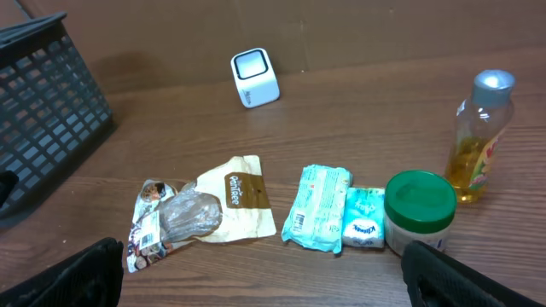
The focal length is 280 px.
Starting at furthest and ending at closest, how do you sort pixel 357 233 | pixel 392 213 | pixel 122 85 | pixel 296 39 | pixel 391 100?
pixel 122 85 → pixel 296 39 → pixel 391 100 → pixel 357 233 → pixel 392 213

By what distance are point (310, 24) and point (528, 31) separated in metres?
0.418

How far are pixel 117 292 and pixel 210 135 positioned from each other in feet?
1.733

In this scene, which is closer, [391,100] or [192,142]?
[391,100]

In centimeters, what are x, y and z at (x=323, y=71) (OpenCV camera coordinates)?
(13.2, -20.2, 68.7)

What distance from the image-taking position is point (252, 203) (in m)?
0.413

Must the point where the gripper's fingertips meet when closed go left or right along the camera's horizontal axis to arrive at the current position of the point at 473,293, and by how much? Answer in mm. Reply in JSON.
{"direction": "right", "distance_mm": 47}

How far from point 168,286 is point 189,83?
630 mm

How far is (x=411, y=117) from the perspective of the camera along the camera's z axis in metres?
0.483

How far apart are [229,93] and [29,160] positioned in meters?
0.449

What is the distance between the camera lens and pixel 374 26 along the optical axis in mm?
592

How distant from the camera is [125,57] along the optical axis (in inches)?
33.51

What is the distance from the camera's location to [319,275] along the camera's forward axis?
1.070 ft

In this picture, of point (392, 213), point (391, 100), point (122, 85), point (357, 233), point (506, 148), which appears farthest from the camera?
point (122, 85)

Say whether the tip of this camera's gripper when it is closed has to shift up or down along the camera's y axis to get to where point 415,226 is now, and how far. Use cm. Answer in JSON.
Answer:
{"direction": "down", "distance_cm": 3.7}

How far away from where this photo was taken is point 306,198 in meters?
0.380

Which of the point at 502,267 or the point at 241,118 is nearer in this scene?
the point at 502,267

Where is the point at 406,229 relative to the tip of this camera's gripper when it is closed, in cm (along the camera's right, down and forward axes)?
(13.7, 4.3, 18.1)

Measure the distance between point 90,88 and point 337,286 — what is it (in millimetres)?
688

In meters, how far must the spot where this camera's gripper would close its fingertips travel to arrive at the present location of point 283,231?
0.276

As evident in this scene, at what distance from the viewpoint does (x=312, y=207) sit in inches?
14.55

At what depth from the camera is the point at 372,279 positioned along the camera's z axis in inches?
12.10

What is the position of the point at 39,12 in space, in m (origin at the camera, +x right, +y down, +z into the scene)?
(-0.697, -0.423, 0.828)

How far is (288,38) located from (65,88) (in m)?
0.517

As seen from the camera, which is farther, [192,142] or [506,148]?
[192,142]

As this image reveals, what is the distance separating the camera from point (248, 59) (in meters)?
0.645

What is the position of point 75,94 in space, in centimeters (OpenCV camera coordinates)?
(-44.6, -13.3, 62.7)
